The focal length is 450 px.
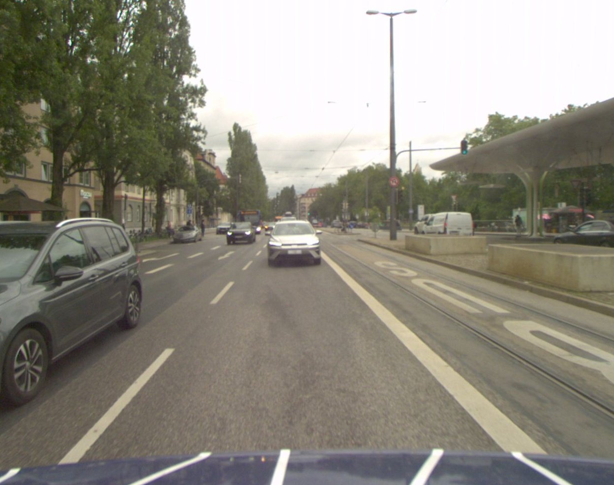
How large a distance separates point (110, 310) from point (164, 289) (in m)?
5.77

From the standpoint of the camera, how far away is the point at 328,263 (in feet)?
53.4

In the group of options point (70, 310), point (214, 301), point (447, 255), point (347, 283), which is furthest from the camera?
point (447, 255)

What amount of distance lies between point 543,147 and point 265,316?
30322mm

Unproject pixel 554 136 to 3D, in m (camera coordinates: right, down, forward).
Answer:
(16.13, -7.01, 30.38)

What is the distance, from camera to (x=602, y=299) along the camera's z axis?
809 cm

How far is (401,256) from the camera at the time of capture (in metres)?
18.2

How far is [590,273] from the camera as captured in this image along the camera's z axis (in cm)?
809

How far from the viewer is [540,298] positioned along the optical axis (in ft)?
28.7

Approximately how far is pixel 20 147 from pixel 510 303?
18.2m

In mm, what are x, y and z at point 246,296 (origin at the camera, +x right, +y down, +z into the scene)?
(-1369, 1162, 9889)

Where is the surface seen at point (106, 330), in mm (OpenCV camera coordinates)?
(-2549, 1104, 5610)

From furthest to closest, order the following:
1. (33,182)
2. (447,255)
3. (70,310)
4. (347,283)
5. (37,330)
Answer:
(33,182) > (447,255) > (347,283) > (70,310) > (37,330)

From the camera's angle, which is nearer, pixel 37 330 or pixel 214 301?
pixel 37 330

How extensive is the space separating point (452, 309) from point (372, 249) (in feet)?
48.9

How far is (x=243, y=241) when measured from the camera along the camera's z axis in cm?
3057

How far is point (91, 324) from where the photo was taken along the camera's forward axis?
5.20 meters

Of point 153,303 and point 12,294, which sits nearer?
point 12,294

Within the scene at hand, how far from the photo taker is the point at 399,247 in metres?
22.0

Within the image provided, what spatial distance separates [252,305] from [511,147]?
27.9m

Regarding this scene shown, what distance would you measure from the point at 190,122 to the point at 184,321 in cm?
3736

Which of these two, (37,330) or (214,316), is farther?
(214,316)

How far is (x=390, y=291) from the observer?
995 cm
